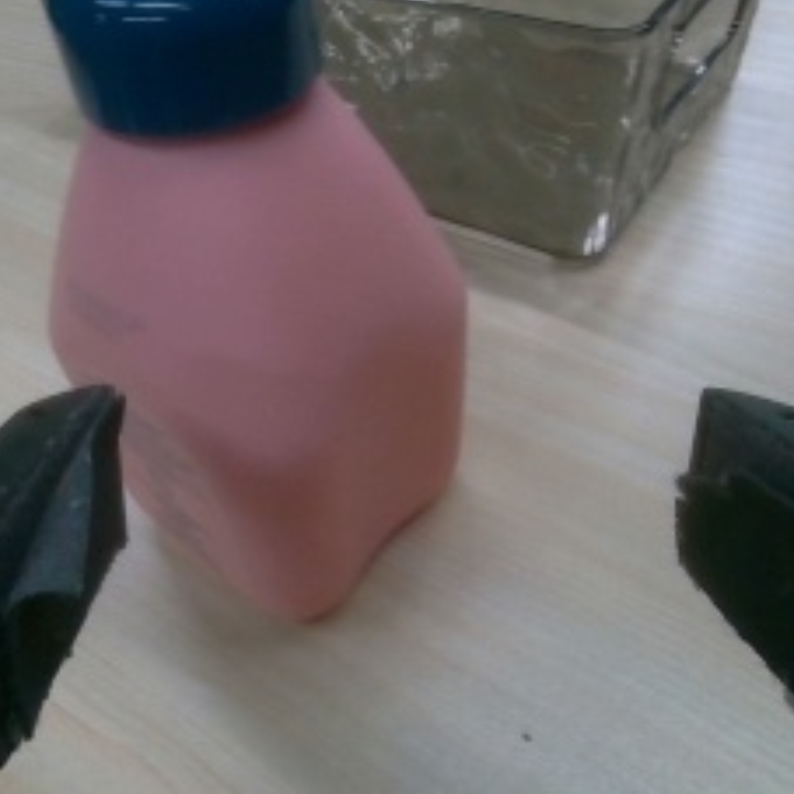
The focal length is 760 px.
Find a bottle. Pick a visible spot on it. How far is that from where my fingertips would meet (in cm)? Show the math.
Where the fingertips would meet: pixel (390, 418), depth ~ 11.2 cm
Bottle: pixel (257, 302), depth ~ 11.4 cm
Ahead = object depth - fingertip depth = 11.4 - 11.2 = 0.2 cm
Right of the fingertips ~ -2.0 cm
Down from the fingertips ~ -1.7 cm
Straight-line distance = sqrt(ahead**2 + right**2 + down**2) = sqrt(0.2**2 + (-2.0)**2 + (-1.7)**2) = 2.6 cm
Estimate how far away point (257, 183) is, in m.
0.109
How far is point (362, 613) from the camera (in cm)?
17.5
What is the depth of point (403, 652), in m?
0.168
